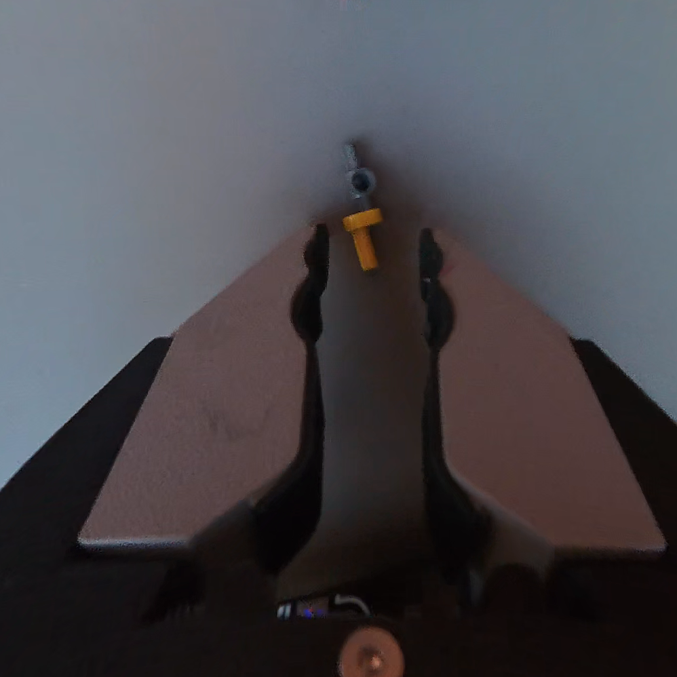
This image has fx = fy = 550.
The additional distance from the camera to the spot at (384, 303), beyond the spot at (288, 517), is 3in.
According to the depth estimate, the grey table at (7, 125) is 5in from the camera.
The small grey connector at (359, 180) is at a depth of 6in.
